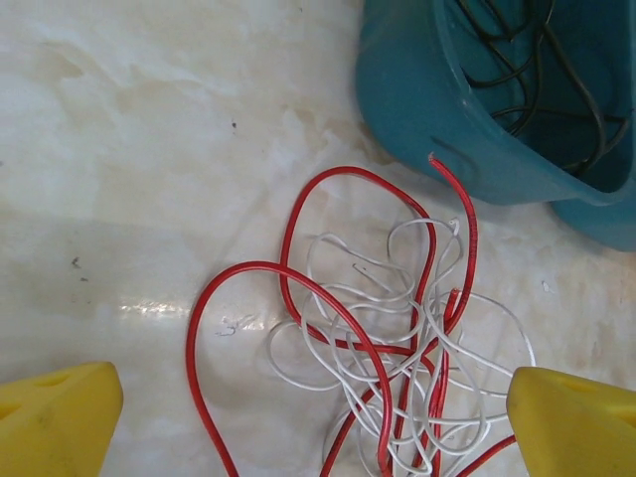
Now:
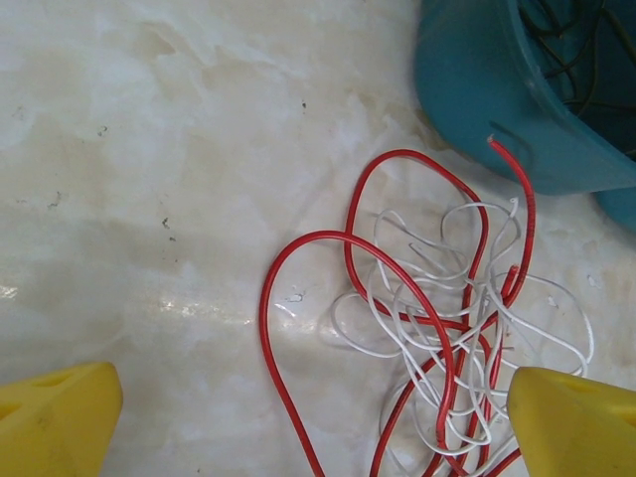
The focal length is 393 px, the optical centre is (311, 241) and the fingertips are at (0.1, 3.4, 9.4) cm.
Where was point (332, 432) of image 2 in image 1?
[271, 468]
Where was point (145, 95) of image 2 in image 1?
[48, 124]
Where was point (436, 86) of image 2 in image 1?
[376, 101]
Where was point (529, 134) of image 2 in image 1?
[469, 151]
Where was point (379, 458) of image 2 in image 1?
out of view
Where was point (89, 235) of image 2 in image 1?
out of view
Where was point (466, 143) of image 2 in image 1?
[410, 158]
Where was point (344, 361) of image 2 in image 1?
[282, 392]
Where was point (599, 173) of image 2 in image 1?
[542, 187]
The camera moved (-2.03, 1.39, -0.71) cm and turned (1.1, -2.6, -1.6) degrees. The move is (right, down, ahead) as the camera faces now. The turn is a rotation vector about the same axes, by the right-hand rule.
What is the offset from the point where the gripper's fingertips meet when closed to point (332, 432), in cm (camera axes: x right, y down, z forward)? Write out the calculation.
Same point in image 1: (271, 468)
Lens distortion: small
Corrected for the turn = (271, 468) rotated by (-1.1, 2.6, 1.6) degrees = (282, 476)
Disparity in x = 282 - 332 = -50 px
Pixels from centre = 282 - 311 = -29 px
Depth = (focal length * move right - pixels from centre * move ahead) / disparity = (393 * (-2.03) - (-29) * (-0.71)) / (-50) = (-797.79 - 20.59) / (-50) = -818.38 / (-50) = 16.4 cm
Right of the camera = (x - centre x) * depth / focal length = (332 - 311) * 16.4 / 393 = 0.9 cm
Down from the camera = (y - centre y) * depth / focal length = (432 - 241) * 16.4 / 393 = 8.0 cm
From the fingertips = (right, down, depth) - fingertips = (0.9, 8.0, 16.4) - (0.1, 3.4, 9.4) = (0.8, 4.6, 7.0) cm
Between the fingers? no
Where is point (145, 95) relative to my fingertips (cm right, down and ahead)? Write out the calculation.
Same point in image 1: (48, 124)
Lens distortion: small
Corrected for the turn = (48, 124) rotated by (-1.1, 2.6, 1.6) degrees = (78, 129)
Disparity in x = 78 - 145 = -67 px
Pixels from centre = 78 - 311 = -233 px
Depth = (focal length * move right - pixels from centre * move ahead) / disparity = (393 * (-2.03) - (-233) * (-0.71)) / (-67) = (-797.79 - 165.43) / (-67) = -963.22 / (-67) = 14.4 cm
Right of the camera = (x - centre x) * depth / focal length = (145 - 311) * 14.4 / 393 = -6.1 cm
Down from the camera = (y - centre y) * depth / focal length = (95 - 241) * 14.4 / 393 = -5.3 cm
From the fingertips = (right, down, depth) - fingertips = (-6.1, -5.3, 14.4) - (0.1, 3.4, 9.4) = (-6.2, -8.7, 5.0) cm
Between the fingers? no
